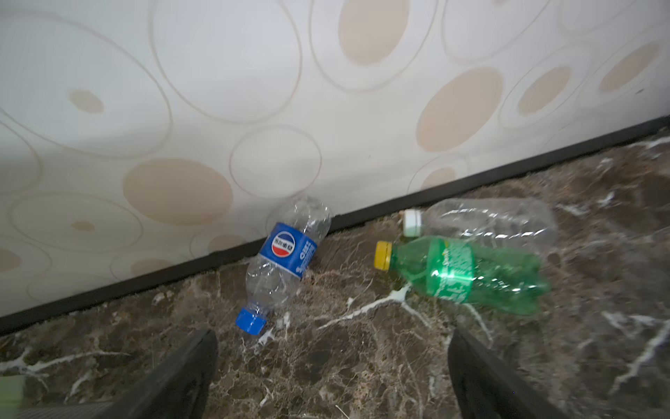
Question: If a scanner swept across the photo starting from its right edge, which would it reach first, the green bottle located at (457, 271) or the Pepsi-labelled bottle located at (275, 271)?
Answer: the green bottle

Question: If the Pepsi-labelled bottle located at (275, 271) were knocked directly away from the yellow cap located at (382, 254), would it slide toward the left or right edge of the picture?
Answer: left

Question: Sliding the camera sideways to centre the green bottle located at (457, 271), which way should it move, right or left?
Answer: right

